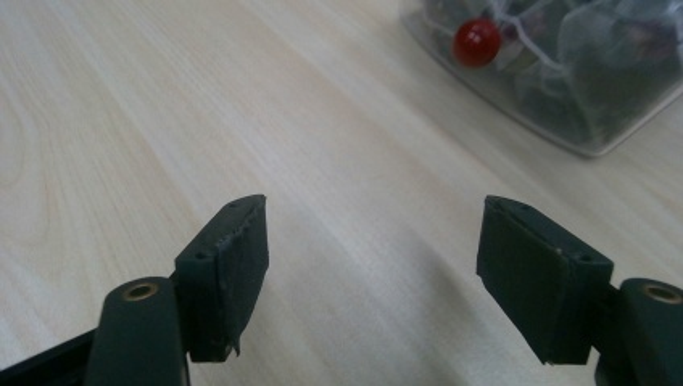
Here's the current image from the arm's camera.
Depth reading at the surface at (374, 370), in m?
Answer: about 0.105m
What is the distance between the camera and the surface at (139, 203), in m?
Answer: about 0.129m
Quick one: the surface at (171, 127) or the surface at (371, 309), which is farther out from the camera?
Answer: the surface at (171, 127)
